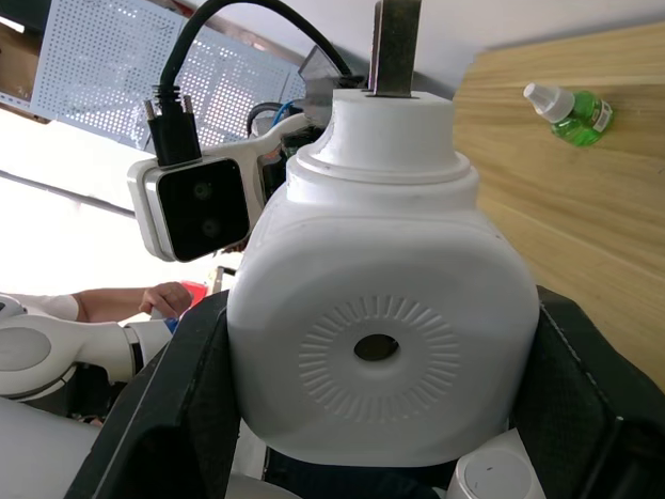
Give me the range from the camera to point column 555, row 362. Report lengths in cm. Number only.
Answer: 7.0
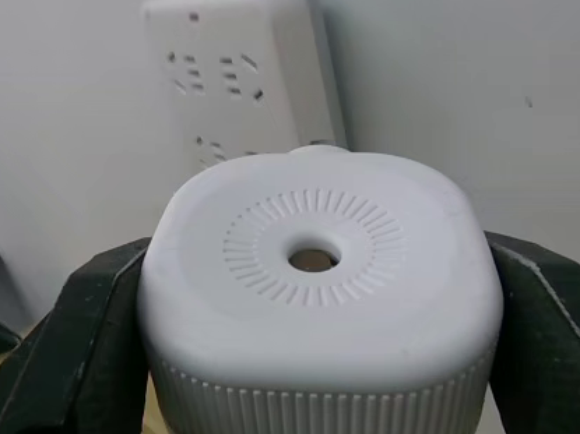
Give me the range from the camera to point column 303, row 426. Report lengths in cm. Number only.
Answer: 7.3
